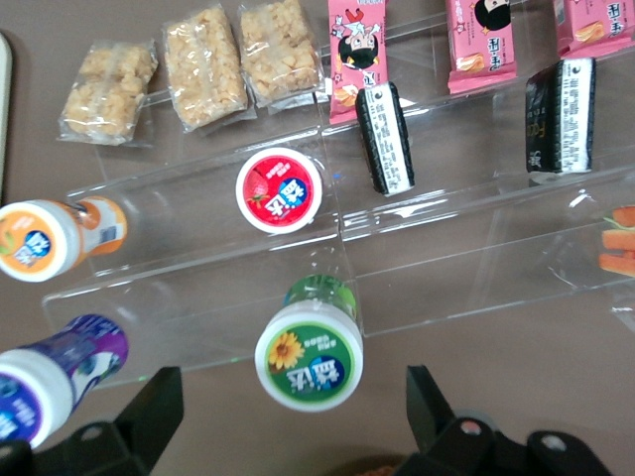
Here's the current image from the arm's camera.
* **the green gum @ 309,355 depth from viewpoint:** 19.0 cm
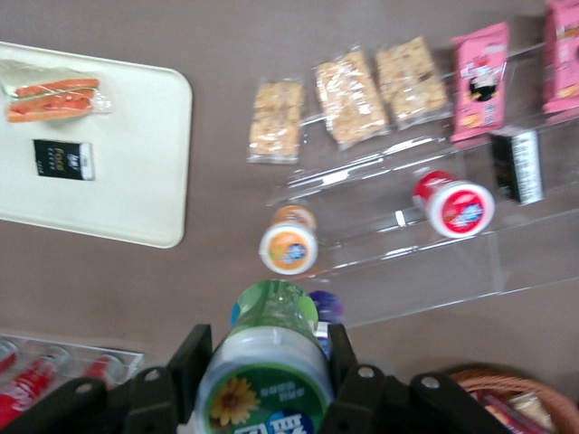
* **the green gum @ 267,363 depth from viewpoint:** 12.4 cm
